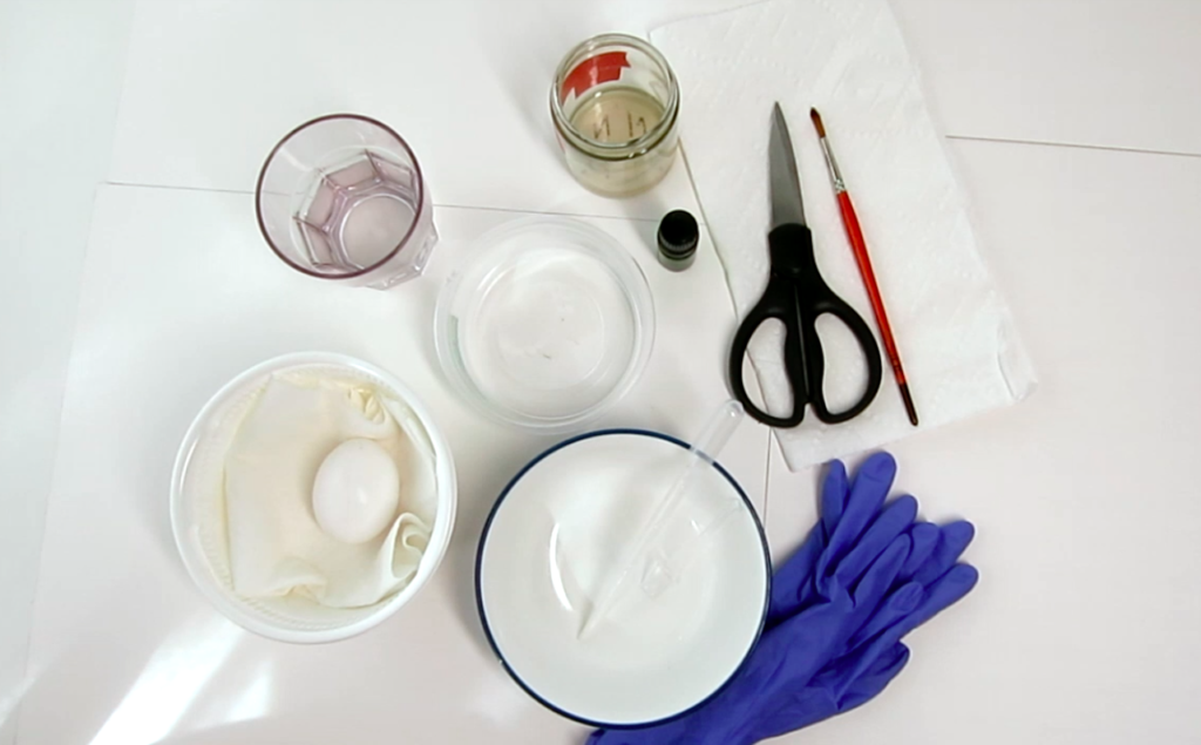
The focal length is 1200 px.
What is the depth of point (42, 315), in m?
0.740
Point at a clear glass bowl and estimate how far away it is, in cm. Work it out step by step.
Pixel: (544, 325)
Edge pixels: (448, 376), (643, 275)
Size in pixels = sqrt((643 - 448)**2 + (376 - 275)**2) = 220 px
True size ~ 13.3 cm
Depth = focal length * true size / size in pixels = 1200 * 13.3 / 220 = 72.5 cm
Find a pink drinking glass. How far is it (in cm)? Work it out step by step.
Pixel: (346, 203)
Edge pixels: (273, 148), (426, 263)
Size in pixels = sqrt((426 - 273)**2 + (263 - 148)**2) = 191 px
True size ~ 11.1 cm
Depth = focal length * true size / size in pixels = 1200 * 11.1 / 191 = 69.7 cm
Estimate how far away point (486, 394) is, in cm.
71.6
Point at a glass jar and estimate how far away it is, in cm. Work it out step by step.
Pixel: (616, 114)
Edge pixels: (606, 34), (624, 196)
Size in pixels = sqrt((624 - 606)**2 + (196 - 34)**2) = 163 px
True size ~ 9.5 cm
Depth = focal length * true size / size in pixels = 1200 * 9.5 / 163 = 69.9 cm
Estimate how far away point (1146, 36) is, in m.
0.754
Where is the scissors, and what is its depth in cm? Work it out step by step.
Pixel: (798, 300)
Edge pixels: (777, 103), (819, 418)
Size in pixels = sqrt((819 - 777)**2 + (418 - 103)**2) = 318 px
True size ~ 18.6 cm
Depth = focal length * true size / size in pixels = 1200 * 18.6 / 318 = 70.2 cm
